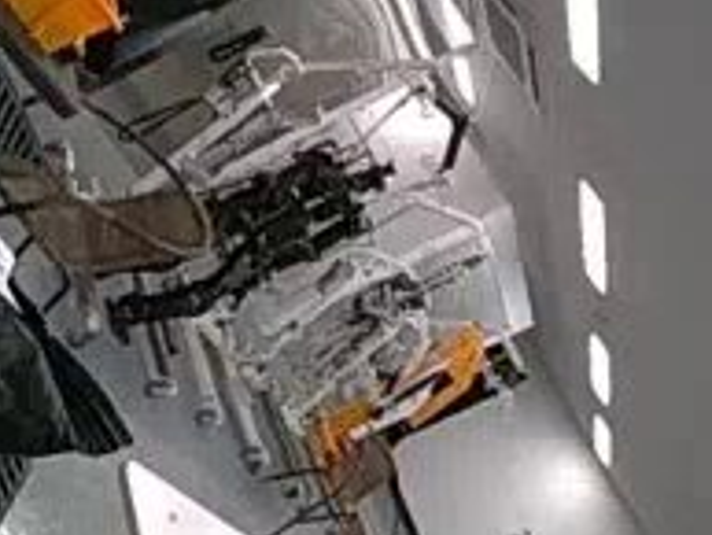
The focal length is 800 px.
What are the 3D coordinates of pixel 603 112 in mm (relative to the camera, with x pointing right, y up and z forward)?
(1462, 922, 4895)

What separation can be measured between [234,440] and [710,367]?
9.877 feet

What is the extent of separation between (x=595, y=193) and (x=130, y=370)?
3572 millimetres

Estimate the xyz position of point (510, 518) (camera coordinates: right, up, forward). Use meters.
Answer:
(1.607, -2.637, 8.437)

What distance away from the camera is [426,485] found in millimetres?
8626

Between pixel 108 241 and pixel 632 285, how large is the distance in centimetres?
442.5

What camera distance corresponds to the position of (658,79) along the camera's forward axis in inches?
158.20

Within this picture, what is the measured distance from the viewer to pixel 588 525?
8349 millimetres

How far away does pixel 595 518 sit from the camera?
27.418 feet

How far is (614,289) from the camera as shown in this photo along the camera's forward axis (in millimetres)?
6217

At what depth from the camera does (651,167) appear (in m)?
4.60

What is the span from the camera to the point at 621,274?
5893 mm

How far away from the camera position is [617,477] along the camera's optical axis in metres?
8.61

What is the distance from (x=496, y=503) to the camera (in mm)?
8514

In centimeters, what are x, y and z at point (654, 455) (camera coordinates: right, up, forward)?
(260.0, -165.4, 712.6)
